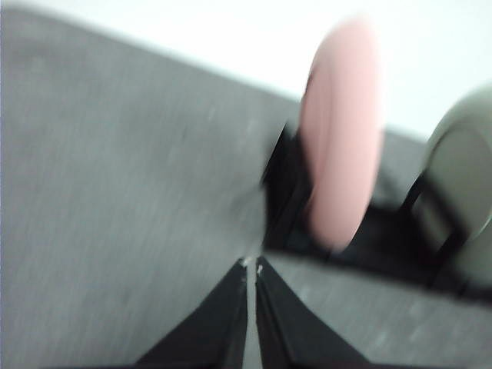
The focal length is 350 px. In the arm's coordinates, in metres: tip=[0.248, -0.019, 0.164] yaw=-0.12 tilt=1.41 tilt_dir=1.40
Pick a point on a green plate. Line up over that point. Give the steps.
Green plate: at (461, 185)
Spot straight below the gripper: below the image
Gap right in the image ≈ 0.233 m
Gap up in the image ≈ 0.222 m
Image right, in the arm's axes = (cos(yaw), sin(yaw)) = (cos(-0.12), sin(-0.12)) = (0.993, -0.120)
Image up, in the arm's axes = (-sin(yaw), cos(yaw)) = (0.120, 0.993)
Move = gap right · image right + gap up · image up = 0.233 · (0.993, -0.120) + 0.222 · (0.120, 0.993) = (0.258, 0.192) m
Goal = tip + move = (0.248, -0.019) + (0.258, 0.192) = (0.506, 0.173) m
Distance to move = √(0.258² + 0.192²) = 0.322 m
Lined up already (within 0.02 m)? 0.322 ≥ 0.02, so no
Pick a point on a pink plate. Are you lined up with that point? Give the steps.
Pink plate: at (342, 138)
Spot straight below the gripper: below the image
Gap right in the image ≈ 0.066 m
Gap up in the image ≈ 0.147 m
Image right, in the arm's axes = (cos(yaw), sin(yaw)) = (cos(-0.12), sin(-0.12)) = (0.993, -0.120)
Image up, in the arm's axes = (-sin(yaw), cos(yaw)) = (0.120, 0.993)
Move = gap right · image right + gap up · image up = 0.066 · (0.993, -0.120) + 0.147 · (0.120, 0.993) = (0.083, 0.138) m
Goal = tip + move = (0.248, -0.019) + (0.083, 0.138) = (0.331, 0.119) m
Distance to move = √(0.083² + 0.138²) = 0.161 m
Lined up (within 0.02 m)? 0.161 ≥ 0.02, so no
